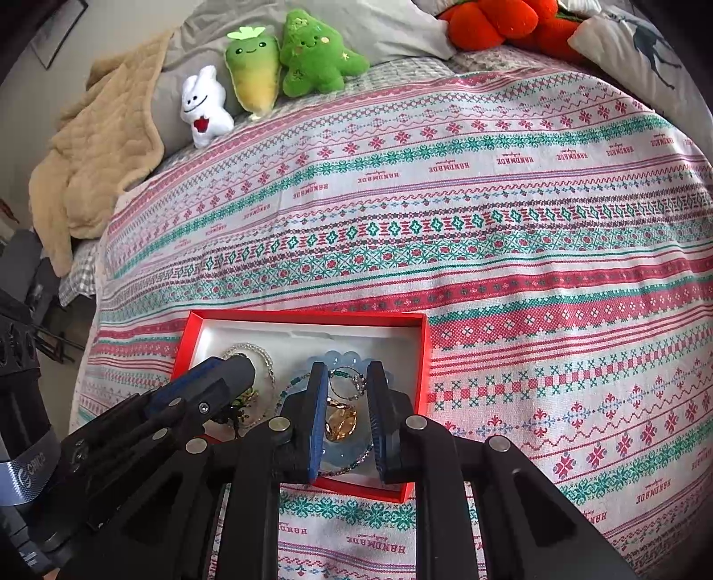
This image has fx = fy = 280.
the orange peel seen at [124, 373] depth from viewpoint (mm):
can't see any orange peel
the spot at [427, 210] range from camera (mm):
257
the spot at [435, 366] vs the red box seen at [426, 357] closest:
red box seen at [426, 357]
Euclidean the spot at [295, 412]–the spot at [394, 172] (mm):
276
